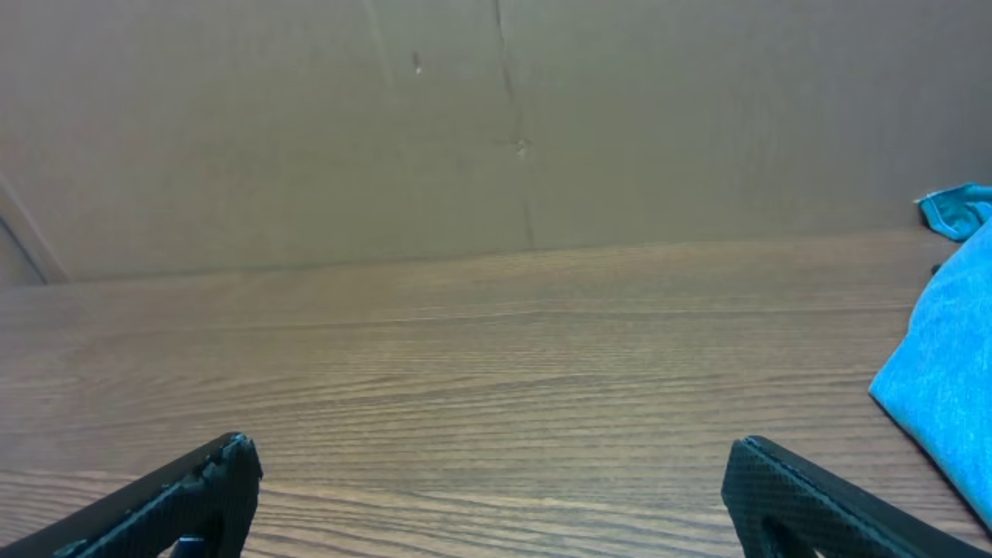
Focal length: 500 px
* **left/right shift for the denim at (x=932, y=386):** right: 266 millimetres
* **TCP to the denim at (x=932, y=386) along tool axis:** 177 millimetres
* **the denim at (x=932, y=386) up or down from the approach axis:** down
